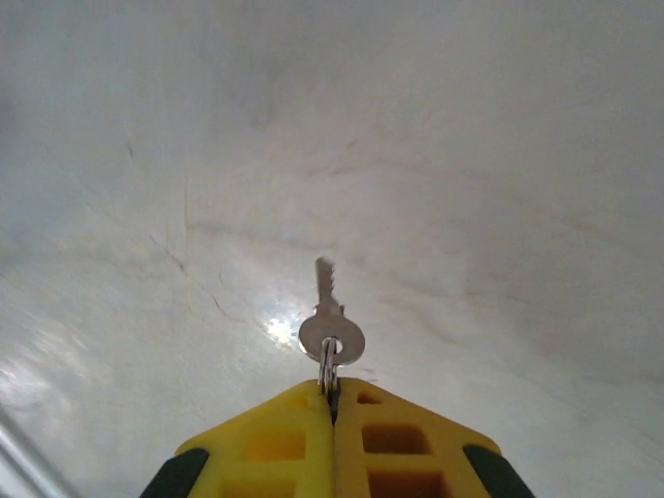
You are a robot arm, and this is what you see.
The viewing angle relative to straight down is 20°.
